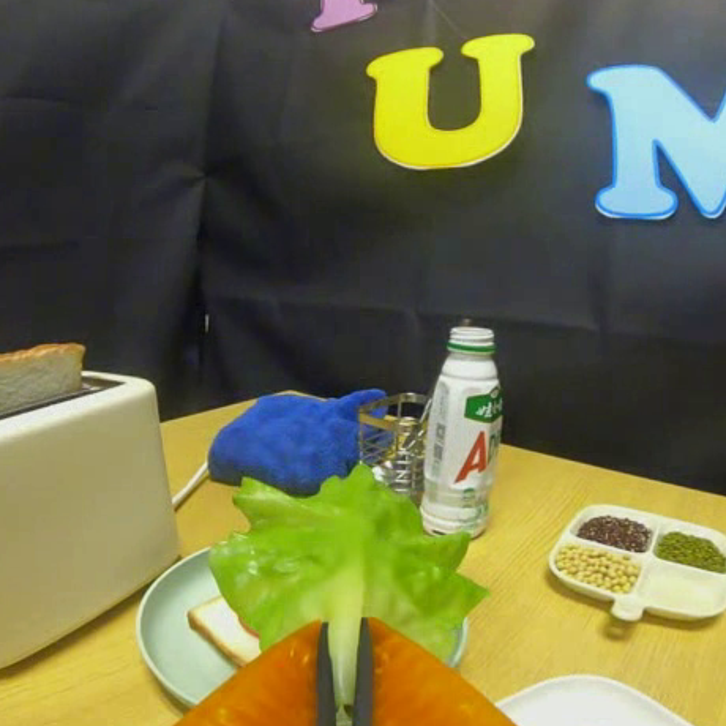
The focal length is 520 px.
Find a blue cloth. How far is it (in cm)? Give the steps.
Pixel: (291, 439)
Endpoints: (209, 448), (359, 440)
Size in the image = sqrt((359 - 209)**2 + (448 - 440)**2) = 150 px
Actual size ~ 16.7 cm
Distance from the camera = focal length * actual size / size in the image = 520 * 16.7 / 150 = 57.9 cm
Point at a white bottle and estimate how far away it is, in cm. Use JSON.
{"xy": [466, 433], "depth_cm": 43.0}
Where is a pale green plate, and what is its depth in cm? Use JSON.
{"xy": [161, 632], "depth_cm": 29.0}
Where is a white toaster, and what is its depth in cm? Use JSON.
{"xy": [11, 537], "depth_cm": 25.1}
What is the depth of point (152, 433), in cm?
35.1
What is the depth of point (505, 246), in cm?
71.5
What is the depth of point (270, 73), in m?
0.902
